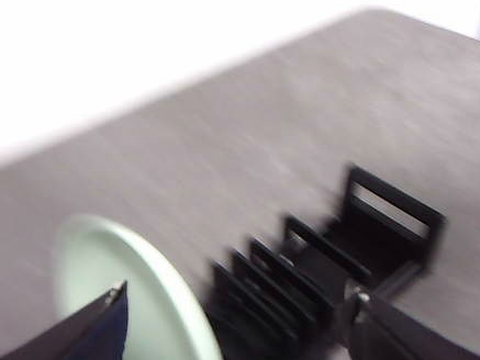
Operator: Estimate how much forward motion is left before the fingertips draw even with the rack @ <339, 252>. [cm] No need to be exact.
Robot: 31 cm ahead.
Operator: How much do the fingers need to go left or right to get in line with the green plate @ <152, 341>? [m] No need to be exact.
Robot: 0.07 m left.
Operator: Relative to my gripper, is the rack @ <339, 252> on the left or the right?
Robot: It's right for the rack @ <339, 252>.
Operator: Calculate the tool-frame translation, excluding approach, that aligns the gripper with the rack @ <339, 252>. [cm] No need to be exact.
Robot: Move 10 cm right and 14 cm down.
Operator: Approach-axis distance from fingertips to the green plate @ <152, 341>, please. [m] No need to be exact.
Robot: Something like 0.21 m.
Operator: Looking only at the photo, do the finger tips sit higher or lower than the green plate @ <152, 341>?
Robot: In the photo, the finger tips appear higher than the green plate @ <152, 341>.
